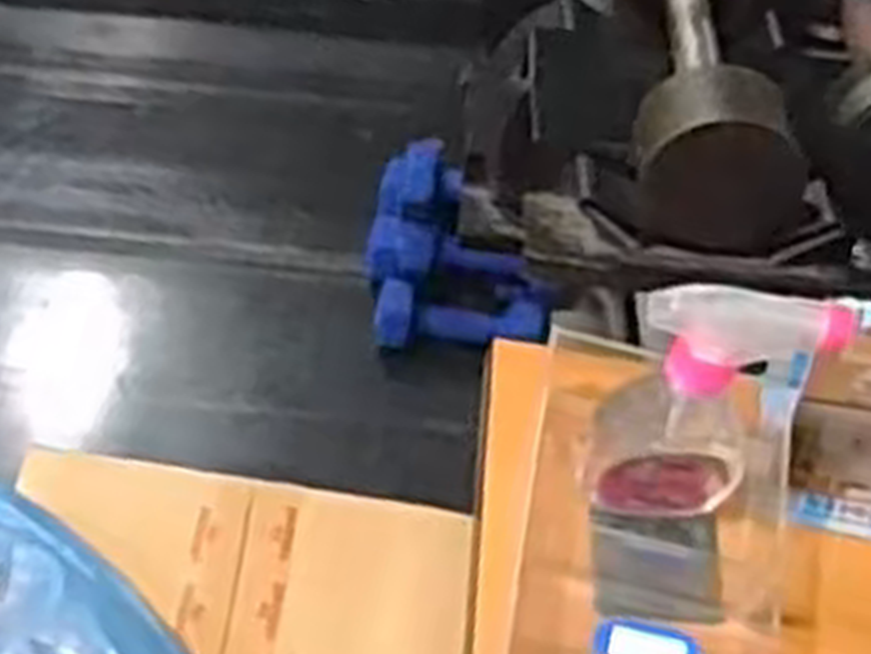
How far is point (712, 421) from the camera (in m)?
0.733
